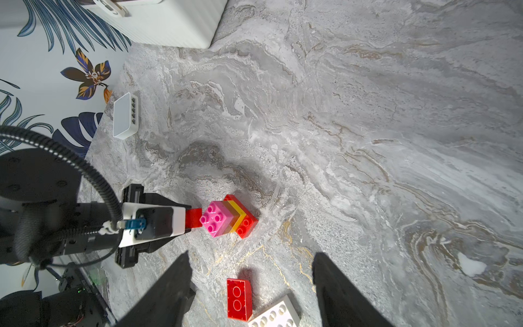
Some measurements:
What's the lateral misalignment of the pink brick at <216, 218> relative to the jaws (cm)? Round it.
5 centimeters left.
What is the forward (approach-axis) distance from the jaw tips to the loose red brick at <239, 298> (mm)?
Around 91 millimeters.
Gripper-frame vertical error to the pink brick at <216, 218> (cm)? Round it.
8 centimeters down.
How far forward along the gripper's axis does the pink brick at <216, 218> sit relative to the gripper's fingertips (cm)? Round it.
Around 12 centimeters.
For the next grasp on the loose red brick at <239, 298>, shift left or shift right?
Left.
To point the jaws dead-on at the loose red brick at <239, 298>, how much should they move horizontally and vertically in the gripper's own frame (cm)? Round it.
2 centimeters left and 20 centimeters down.
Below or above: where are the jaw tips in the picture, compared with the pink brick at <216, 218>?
Below.
